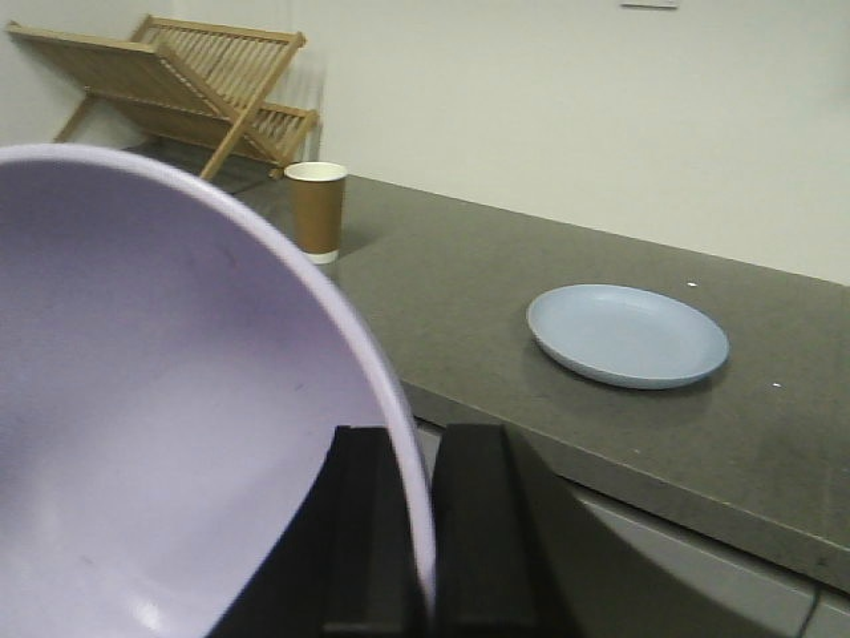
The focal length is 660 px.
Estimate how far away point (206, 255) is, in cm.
13.6
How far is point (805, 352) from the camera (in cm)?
79.6
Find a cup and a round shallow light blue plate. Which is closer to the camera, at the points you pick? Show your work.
Cup: pixel (316, 182), depth ≈ 88.9 cm
Round shallow light blue plate: pixel (627, 338), depth ≈ 78.4 cm
Comparison: 78.4 < 88.9
Answer: round shallow light blue plate
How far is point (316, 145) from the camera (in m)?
1.413
